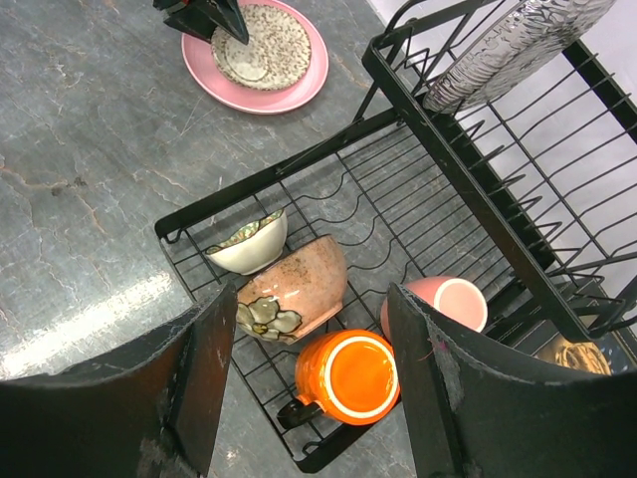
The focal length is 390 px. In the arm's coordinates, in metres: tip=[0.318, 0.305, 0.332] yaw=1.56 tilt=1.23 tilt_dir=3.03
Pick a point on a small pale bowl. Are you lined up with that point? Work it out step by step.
Small pale bowl: pixel (255, 246)
Spot straight below the gripper: (244, 353)
Offset right in the picture ≈ -0.001 m
Offset up in the picture ≈ 0.097 m
Picture right, in the arm's axes = (cos(yaw), sin(yaw)) = (cos(1.56), sin(1.56)) = (0.011, 1.000)
Picture up, in the arm's axes = (-sin(yaw), cos(yaw)) = (-1.000, 0.011)
Move = offset right × picture right + offset up × picture up = -0.001 × (0.011, 1.000) + 0.097 × (-1.000, 0.011) = (-0.097, 0.000) m
Target = tip + move = (0.318, 0.305) + (-0.097, 0.000) = (0.221, 0.305) m
Distance to move = √((-0.097)² + 0.000²) = 0.097 m
Lined up (within 0.02 m)? 0.097 ≥ 0.02, so no
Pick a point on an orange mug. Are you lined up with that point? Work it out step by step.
Orange mug: pixel (345, 375)
Spot straight below the gripper: (244, 353)
Offset right in the picture ≈ 0.082 m
Offset up in the picture ≈ -0.026 m
Picture right, in the arm's axes = (cos(yaw), sin(yaw)) = (cos(1.56), sin(1.56)) = (0.011, 1.000)
Picture up, in the arm's axes = (-sin(yaw), cos(yaw)) = (-1.000, 0.011)
Move = offset right × picture right + offset up × picture up = 0.082 × (0.011, 1.000) + (-0.026) × (-1.000, 0.011) = (0.027, 0.082) m
Target = tip + move = (0.318, 0.305) + (0.027, 0.082) = (0.345, 0.387) m
Distance to move = √(0.027² + 0.082²) = 0.086 m
Lined up (within 0.02 m)? 0.086 ≥ 0.02, so no
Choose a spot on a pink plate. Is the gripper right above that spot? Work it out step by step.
Pink plate: pixel (249, 100)
Spot straight below the gripper: (244, 353)
Offset right in the picture ≈ -0.013 m
Offset up in the picture ≈ 0.329 m
Picture right, in the arm's axes = (cos(yaw), sin(yaw)) = (cos(1.56), sin(1.56)) = (0.011, 1.000)
Picture up, in the arm's axes = (-sin(yaw), cos(yaw)) = (-1.000, 0.011)
Move = offset right × picture right + offset up × picture up = -0.013 × (0.011, 1.000) + 0.329 × (-1.000, 0.011) = (-0.329, -0.009) m
Target = tip + move = (0.318, 0.305) + (-0.329, -0.009) = (-0.011, 0.296) m
Distance to move = √((-0.329)² + (-0.009)²) = 0.329 m
Lined up (within 0.02 m)? 0.329 ≥ 0.02, so no
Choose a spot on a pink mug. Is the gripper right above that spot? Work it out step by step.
Pink mug: pixel (452, 296)
Spot straight below the gripper: (244, 353)
Offset right in the picture ≈ 0.186 m
Offset up in the picture ≈ 0.046 m
Picture right, in the arm's axes = (cos(yaw), sin(yaw)) = (cos(1.56), sin(1.56)) = (0.011, 1.000)
Picture up, in the arm's axes = (-sin(yaw), cos(yaw)) = (-1.000, 0.011)
Move = offset right × picture right + offset up × picture up = 0.186 × (0.011, 1.000) + 0.046 × (-1.000, 0.011) = (-0.044, 0.187) m
Target = tip + move = (0.318, 0.305) + (-0.044, 0.187) = (0.274, 0.492) m
Distance to move = √((-0.044)² + 0.187²) = 0.192 m
Lined up (within 0.02 m)? 0.192 ≥ 0.02, so no
